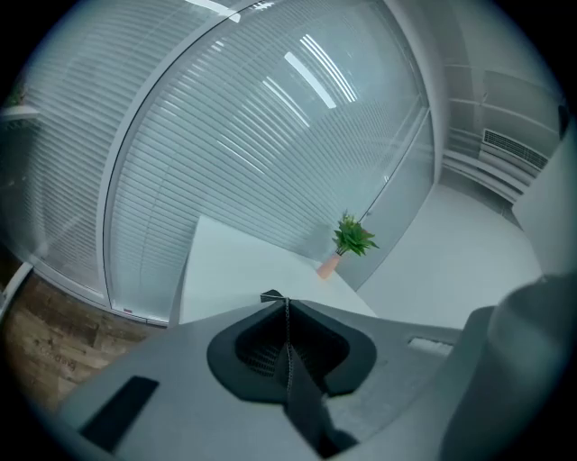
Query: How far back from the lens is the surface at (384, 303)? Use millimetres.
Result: The surface at (384, 303) sits about 1368 millimetres away.
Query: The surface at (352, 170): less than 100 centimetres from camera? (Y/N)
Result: Y
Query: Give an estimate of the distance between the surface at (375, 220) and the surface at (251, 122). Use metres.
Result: roughly 1.026 metres
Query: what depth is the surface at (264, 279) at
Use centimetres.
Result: It's about 34.7 centimetres away.
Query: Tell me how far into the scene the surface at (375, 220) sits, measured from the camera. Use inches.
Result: The surface at (375, 220) sits about 37.6 inches away.
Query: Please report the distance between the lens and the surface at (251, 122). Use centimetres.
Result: Approximately 36.4 centimetres.
